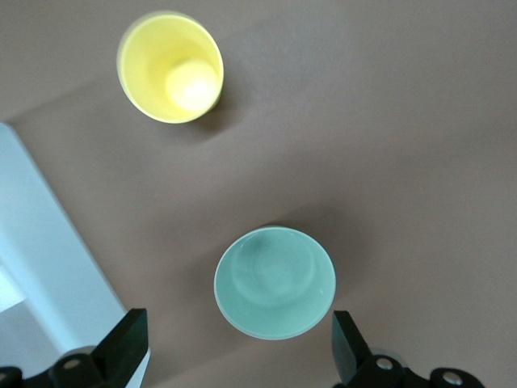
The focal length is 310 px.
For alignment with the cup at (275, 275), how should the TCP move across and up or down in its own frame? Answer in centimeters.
Move 2.7 cm right and 4.2 cm down.
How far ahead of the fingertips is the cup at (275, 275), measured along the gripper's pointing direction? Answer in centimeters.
18.6 cm ahead.
